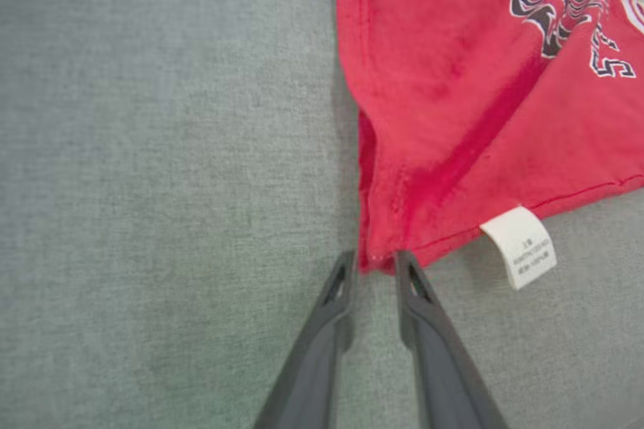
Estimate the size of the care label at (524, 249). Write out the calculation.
Real size ≈ 2.8 cm
Edges: (505, 213), (538, 276)
Apparent size = √((538 - 505)² + (276 - 213)²) = 71 px
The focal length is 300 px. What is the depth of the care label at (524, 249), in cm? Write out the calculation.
Distance from the camera = focal length · real size / apparent size = 300 · 2.8 / 71 = 11.8 cm
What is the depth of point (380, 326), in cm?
11.4
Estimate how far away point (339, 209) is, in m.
0.114
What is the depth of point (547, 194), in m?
0.146
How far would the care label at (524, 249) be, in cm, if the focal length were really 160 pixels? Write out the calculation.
Distance from the camera = focal length · real size / apparent size = 160 · 2.8 / 71 = 6.3 cm
